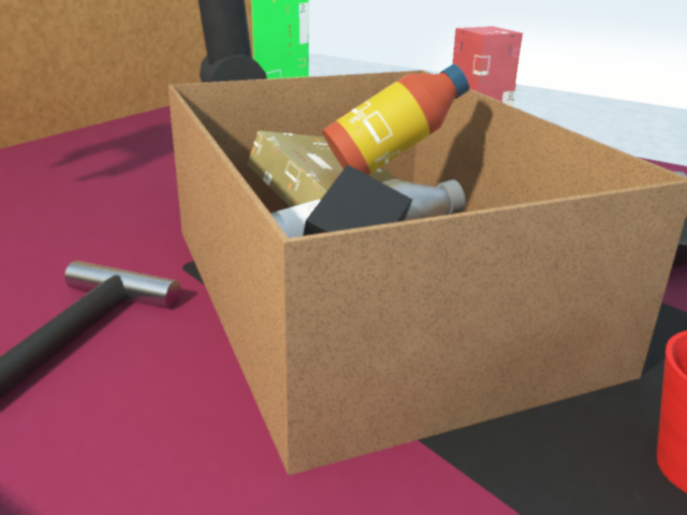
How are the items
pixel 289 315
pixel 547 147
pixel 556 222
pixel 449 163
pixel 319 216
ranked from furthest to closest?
pixel 449 163 > pixel 547 147 > pixel 319 216 > pixel 556 222 > pixel 289 315

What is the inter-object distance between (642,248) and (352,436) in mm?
244

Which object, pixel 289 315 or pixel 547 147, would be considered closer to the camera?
pixel 289 315

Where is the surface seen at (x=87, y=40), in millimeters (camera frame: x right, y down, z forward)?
(-425, -361, 1093)

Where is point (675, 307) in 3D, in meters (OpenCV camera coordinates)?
(0.322, 0.048, 0.639)

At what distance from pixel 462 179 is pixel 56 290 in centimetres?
43.9

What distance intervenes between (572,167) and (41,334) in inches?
18.20

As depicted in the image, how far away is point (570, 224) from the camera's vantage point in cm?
43.2

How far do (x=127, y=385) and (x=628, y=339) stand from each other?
39.0 centimetres

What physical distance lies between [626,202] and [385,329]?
0.186m

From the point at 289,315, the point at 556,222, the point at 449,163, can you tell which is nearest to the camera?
the point at 289,315

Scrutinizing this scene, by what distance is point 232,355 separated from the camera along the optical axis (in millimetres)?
551

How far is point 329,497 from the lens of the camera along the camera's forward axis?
0.418m

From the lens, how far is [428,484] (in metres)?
0.429

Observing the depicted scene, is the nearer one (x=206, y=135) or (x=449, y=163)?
(x=206, y=135)

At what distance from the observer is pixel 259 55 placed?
6.131 ft

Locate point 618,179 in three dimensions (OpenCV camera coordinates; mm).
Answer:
(217, -61, 520)

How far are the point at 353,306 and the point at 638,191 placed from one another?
211 millimetres

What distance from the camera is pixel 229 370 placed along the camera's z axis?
1.747 ft

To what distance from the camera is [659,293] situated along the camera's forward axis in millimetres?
498

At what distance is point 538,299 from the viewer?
1.479 feet

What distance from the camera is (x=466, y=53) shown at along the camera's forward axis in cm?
94.6

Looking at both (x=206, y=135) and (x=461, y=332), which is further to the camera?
(x=206, y=135)
